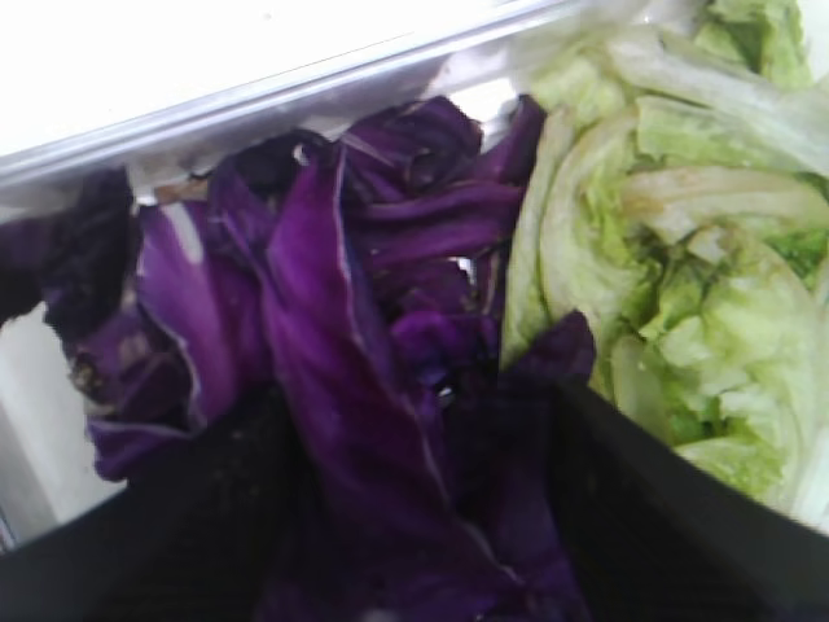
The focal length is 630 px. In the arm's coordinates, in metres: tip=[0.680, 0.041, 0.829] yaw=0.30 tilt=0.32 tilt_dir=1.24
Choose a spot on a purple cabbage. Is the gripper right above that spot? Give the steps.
Purple cabbage: at (351, 350)
Where the gripper would land: (421, 427)
Gap right in the image ≈ -0.014 m
Gap up in the image ≈ 0.017 m
Image right, in the arm's axes = (cos(yaw), sin(yaw)) = (cos(0.30), sin(0.30)) = (0.955, 0.296)
Image up, in the arm's axes = (-sin(yaw), cos(yaw)) = (-0.296, 0.955)
Move = gap right × image right + gap up × image up = -0.014 × (0.955, 0.296) + 0.017 × (-0.296, 0.955) = (-0.018, 0.012) m
Goal = tip + move = (0.680, 0.041) + (-0.018, 0.012) = (0.662, 0.053) m
Length of the move = √((-0.018)² + 0.012²) = 0.022 m
Lined up (within 0.02 m)? 0.022 ≥ 0.02, so no
